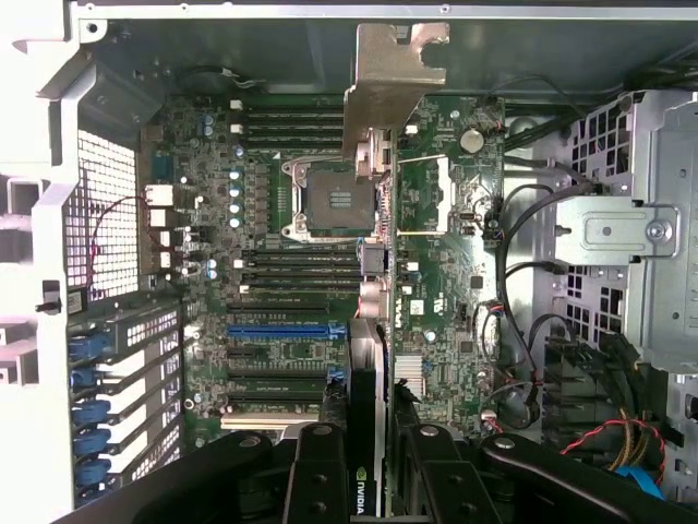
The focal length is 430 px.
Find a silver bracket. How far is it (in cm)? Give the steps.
Location: (600, 229)
Opposite edges: (556, 230), (675, 230)
Apparent span = 675 − 556 = 119 px
Real span ≈ 8.4 cm
Distance = focal length × real span ÷ apparent span = 430 × 8.4 ÷ 119 = 30.4 cm
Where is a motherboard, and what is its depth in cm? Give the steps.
Location: (297, 246)
Opposite edges: (160, 273), (493, 264)
Apparent span = √((493 − 160)² + (273 − 264)²) = 333 px
Real span ≈ 29.3 cm
Distance = focal length × real span ÷ apparent span = 430 × 29.3 ÷ 333 = 37.8 cm
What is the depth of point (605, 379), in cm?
30.5
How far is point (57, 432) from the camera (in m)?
0.238
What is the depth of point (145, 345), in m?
0.317
